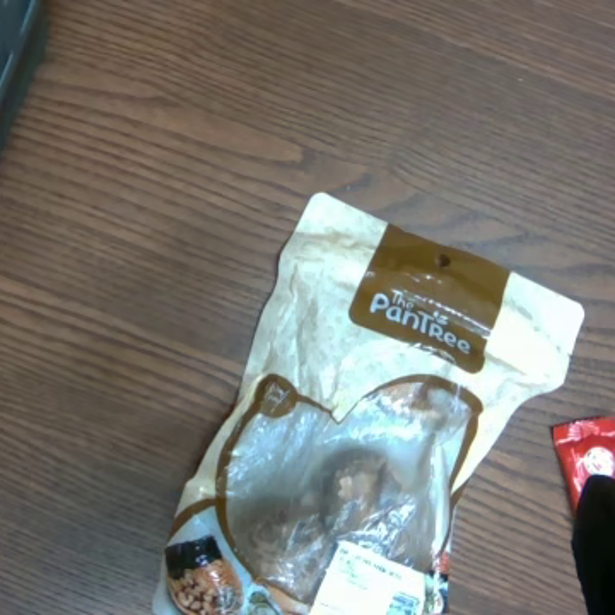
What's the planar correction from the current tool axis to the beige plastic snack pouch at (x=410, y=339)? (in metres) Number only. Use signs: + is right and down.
(+0.064, +0.058)

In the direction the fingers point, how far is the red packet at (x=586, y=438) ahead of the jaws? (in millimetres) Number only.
163

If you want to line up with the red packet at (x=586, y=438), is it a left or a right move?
right

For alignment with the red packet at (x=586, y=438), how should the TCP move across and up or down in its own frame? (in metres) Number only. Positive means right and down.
(+0.165, +0.119)

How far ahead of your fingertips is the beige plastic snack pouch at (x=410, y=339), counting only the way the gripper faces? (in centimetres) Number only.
16.3

